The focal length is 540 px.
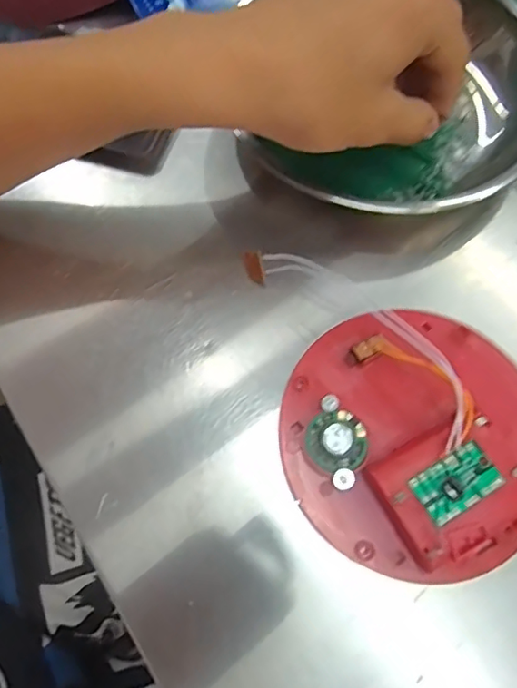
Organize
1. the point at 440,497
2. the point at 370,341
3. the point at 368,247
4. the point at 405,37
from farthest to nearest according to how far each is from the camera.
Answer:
1. the point at 368,247
2. the point at 370,341
3. the point at 440,497
4. the point at 405,37

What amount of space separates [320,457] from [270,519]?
0.953ft

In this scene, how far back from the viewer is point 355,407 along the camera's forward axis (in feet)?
0.884

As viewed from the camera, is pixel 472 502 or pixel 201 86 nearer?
pixel 201 86

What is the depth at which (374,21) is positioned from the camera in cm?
19.8

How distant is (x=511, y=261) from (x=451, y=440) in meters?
0.116

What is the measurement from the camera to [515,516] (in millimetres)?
242

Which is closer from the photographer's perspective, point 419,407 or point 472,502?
point 472,502

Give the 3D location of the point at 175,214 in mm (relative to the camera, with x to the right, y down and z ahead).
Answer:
(-60, -94, 381)

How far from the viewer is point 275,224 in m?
0.374

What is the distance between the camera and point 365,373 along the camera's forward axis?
27.3cm

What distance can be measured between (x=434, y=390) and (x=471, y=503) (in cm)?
5.4

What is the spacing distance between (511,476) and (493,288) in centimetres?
10.3

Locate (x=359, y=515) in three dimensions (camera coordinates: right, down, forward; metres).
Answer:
(0.045, 0.076, 0.252)

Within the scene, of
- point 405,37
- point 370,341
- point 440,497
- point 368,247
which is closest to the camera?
point 405,37

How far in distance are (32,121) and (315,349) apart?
0.555ft

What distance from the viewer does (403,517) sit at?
0.236 metres

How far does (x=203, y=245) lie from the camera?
40.0 centimetres

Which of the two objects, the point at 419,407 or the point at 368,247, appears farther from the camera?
the point at 368,247

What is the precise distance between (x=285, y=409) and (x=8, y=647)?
262 mm

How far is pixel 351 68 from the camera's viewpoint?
8.13 inches

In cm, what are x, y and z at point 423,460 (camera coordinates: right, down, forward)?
(7.1, 5.0, 24.3)

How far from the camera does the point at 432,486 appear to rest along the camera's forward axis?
23.9 cm
